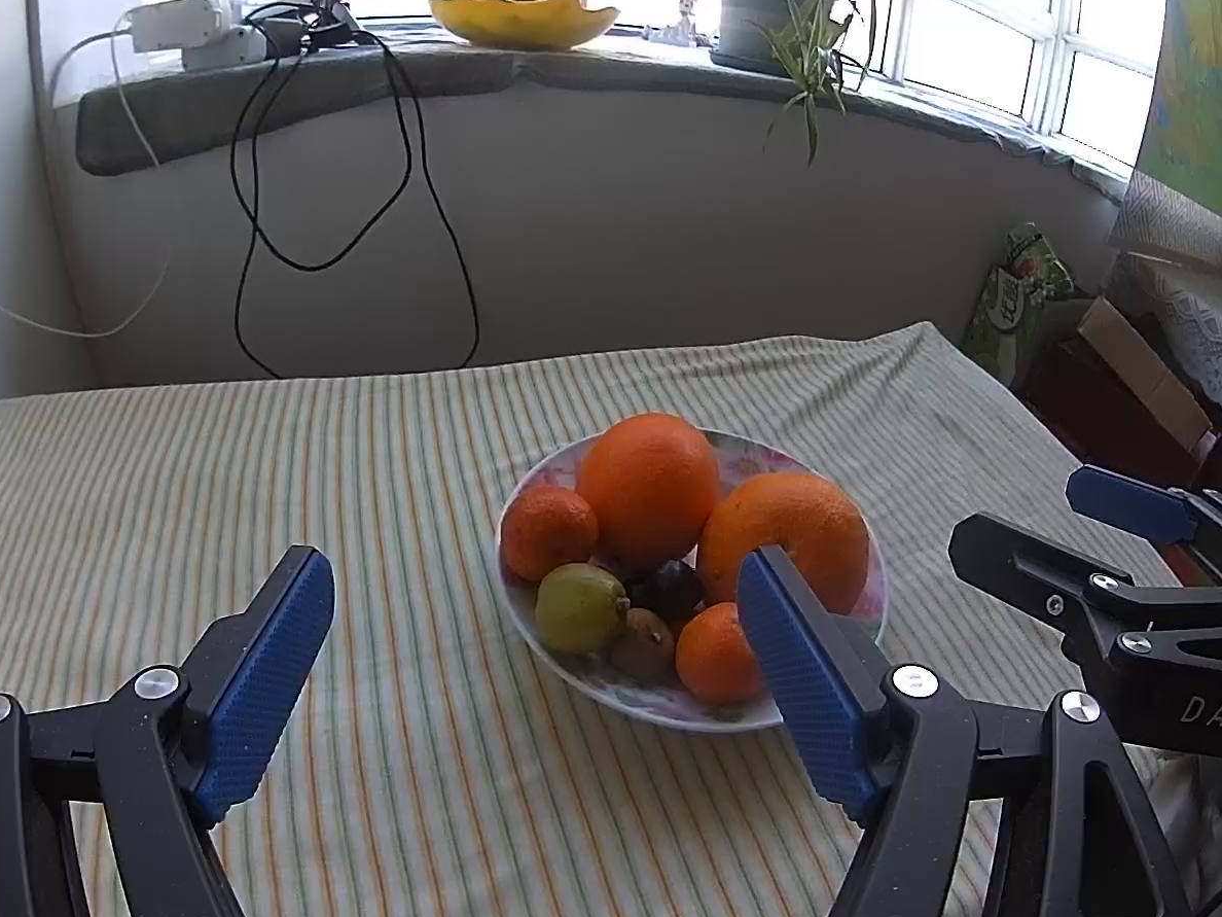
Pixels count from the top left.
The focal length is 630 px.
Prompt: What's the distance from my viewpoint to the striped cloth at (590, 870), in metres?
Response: I'd say 0.171 metres.

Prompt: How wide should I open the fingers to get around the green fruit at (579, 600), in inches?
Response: I'd say 1.3 inches.

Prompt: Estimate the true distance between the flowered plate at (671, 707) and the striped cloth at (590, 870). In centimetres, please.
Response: Straight line: 6.8 centimetres.

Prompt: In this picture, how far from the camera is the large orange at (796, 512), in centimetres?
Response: 22.8 centimetres.

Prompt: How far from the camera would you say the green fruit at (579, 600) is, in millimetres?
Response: Roughly 213 millimetres from the viewpoint.

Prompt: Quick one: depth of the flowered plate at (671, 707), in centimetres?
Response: 20.3 centimetres or so.

